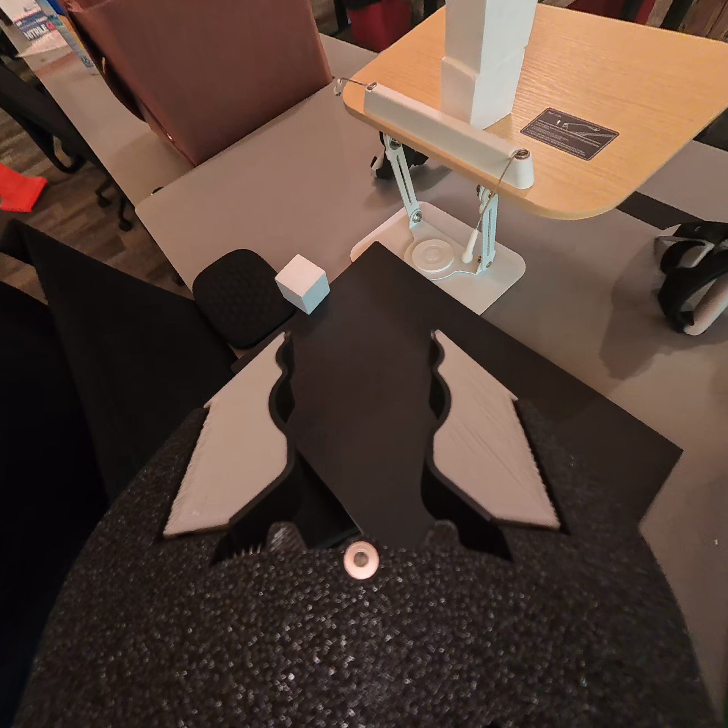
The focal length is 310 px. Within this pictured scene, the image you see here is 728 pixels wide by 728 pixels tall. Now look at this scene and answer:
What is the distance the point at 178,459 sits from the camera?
0.07m

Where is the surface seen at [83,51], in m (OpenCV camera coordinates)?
(-0.949, -1.056, 1.033)

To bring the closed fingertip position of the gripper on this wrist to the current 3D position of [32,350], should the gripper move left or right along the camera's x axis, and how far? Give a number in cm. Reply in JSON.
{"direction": "left", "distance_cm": 25.9}

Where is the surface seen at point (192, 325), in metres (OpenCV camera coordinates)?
(-0.248, -0.056, 0.443)

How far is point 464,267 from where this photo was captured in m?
0.44

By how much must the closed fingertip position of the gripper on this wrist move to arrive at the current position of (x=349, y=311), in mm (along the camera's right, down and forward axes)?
(-20, -61, 281)

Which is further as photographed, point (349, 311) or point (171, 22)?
point (171, 22)

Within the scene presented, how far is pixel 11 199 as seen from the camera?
86.96 inches

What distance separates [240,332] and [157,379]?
0.522 feet

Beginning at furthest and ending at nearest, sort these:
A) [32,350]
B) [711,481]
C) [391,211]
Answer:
1. [391,211]
2. [711,481]
3. [32,350]

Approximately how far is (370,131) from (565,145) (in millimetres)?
482

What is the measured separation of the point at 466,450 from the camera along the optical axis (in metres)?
0.08

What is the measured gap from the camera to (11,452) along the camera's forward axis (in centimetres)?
18.6

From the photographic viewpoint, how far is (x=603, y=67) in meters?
0.29

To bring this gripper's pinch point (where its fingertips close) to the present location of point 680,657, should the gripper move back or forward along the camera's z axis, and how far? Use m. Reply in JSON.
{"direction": "back", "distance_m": 0.108}

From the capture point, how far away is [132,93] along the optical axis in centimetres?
61.5

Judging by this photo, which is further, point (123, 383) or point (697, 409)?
point (697, 409)

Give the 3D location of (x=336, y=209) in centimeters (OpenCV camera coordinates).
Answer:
(-5.0, -27.4, 54.3)

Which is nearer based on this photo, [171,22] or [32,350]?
[32,350]

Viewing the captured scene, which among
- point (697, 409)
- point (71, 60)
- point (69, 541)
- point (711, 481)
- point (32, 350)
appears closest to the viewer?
point (69, 541)

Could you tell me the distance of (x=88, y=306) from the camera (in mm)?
304

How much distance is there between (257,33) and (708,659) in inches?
42.44

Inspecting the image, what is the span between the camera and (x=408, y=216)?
0.51 m

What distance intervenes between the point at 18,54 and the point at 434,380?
228.5 cm

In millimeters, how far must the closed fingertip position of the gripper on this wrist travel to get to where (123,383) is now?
230

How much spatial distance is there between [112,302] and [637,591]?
451 mm

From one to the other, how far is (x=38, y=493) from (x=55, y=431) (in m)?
0.04
